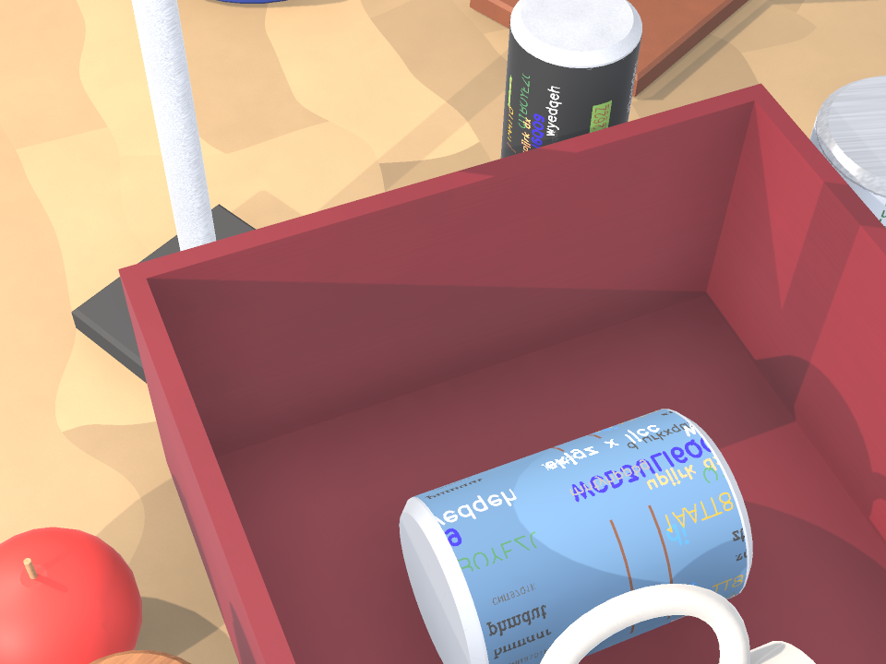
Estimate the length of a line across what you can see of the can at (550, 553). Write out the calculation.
Physical span: about 12.5 cm
Endpoints: (415, 599), (739, 489)
Span in pixels = sqrt((739 - 415)^2 + (599 - 489)^2) = 342 px
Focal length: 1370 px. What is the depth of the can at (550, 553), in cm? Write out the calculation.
Depth = focal length * physical span / span in pixels = 1370 * 12.5 / 342 = 50.1 cm
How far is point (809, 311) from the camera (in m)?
0.546
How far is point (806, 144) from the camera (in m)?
0.522
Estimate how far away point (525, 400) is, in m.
0.588
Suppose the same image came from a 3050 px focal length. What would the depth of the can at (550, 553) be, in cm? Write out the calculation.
Depth = focal length * physical span / span in pixels = 3050 * 12.5 / 342 = 111.5 cm
